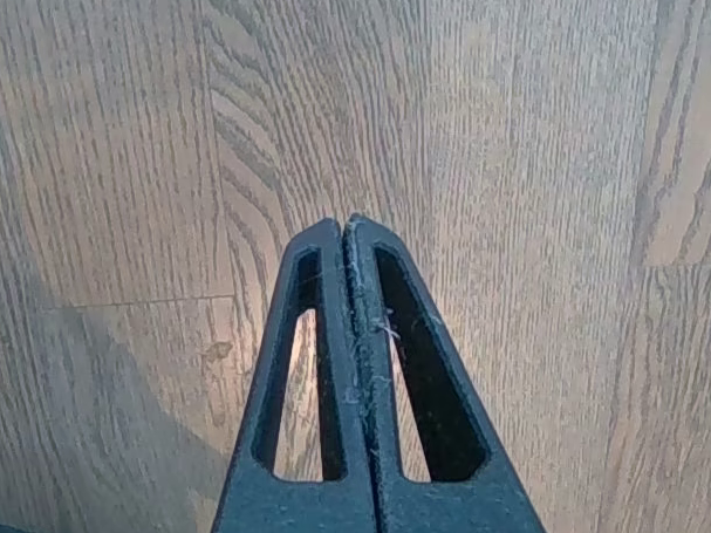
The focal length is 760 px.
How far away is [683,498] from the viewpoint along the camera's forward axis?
562 millimetres

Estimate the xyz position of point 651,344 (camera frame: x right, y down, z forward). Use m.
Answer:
(0.191, 0.051, 0.511)

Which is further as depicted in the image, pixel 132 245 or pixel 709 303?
pixel 709 303

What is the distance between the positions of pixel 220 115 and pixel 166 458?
0.815 feet

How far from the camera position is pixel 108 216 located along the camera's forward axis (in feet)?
1.494

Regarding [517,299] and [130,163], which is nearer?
[130,163]

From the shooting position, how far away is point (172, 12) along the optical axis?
413mm

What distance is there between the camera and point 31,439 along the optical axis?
1.687ft

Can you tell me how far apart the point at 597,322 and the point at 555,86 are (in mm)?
157

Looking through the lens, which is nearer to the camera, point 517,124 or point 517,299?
point 517,124

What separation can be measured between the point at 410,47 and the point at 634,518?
37.6 cm

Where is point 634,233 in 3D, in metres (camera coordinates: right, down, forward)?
(0.169, -0.020, 0.481)

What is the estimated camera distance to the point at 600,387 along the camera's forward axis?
0.521 metres

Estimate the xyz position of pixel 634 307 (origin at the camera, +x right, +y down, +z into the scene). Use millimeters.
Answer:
(176, 26, 501)

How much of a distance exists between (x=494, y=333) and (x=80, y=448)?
298 millimetres

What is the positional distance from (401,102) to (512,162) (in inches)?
3.00

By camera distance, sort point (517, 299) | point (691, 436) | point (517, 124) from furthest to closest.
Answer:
point (691, 436), point (517, 299), point (517, 124)

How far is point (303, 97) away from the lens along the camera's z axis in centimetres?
43.6

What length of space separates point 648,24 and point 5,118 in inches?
14.57

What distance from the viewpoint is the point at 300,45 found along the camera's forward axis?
1.394 feet

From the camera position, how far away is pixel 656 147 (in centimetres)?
46.1

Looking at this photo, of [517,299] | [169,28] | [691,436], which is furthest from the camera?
[691,436]

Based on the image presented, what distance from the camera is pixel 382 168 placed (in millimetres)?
455
